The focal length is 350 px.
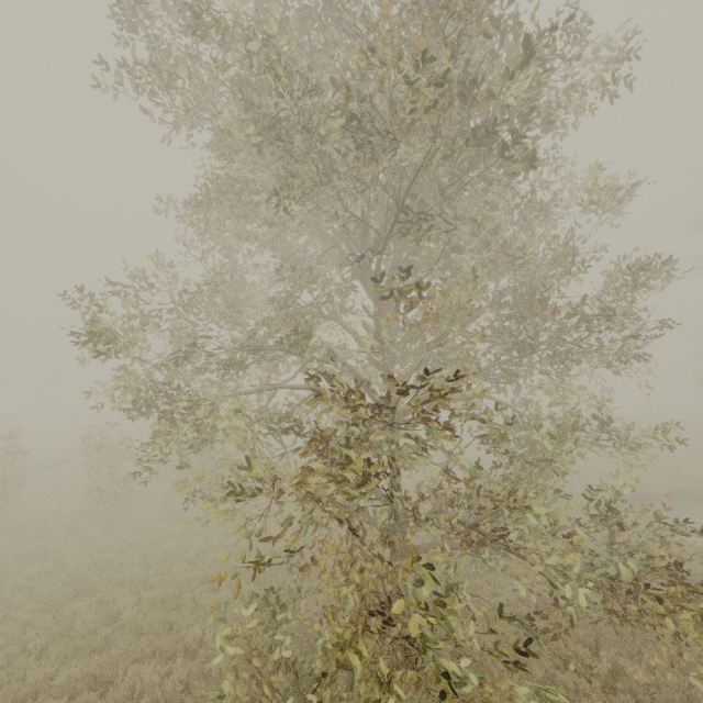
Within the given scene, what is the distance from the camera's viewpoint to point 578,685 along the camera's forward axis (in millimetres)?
7062

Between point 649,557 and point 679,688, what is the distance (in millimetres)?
3911

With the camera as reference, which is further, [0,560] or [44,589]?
[0,560]

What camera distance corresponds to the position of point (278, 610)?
5707 mm

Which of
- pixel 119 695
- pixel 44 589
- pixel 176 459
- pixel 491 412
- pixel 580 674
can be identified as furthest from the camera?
pixel 176 459

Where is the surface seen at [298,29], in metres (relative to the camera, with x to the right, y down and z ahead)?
(-0.87, -5.26, 5.73)

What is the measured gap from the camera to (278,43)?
4.30 metres

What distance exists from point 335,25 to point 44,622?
49.6 feet

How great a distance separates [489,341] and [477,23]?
17.9 ft

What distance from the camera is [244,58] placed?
12.3ft

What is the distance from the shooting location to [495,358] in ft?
28.5

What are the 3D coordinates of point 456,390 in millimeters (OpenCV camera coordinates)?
(964, 358, 3229)

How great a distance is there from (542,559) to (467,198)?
6.68 meters

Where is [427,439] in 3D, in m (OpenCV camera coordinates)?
(1.14, 1.31, 5.23)

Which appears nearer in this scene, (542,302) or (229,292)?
(542,302)

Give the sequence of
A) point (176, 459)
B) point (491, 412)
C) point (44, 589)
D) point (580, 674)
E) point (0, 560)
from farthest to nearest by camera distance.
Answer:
point (176, 459), point (0, 560), point (44, 589), point (580, 674), point (491, 412)

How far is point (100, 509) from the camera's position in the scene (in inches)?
608

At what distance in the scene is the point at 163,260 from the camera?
282 inches

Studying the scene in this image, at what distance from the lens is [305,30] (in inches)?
223

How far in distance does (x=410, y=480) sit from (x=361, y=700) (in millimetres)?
12422

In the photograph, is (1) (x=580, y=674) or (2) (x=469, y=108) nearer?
(2) (x=469, y=108)
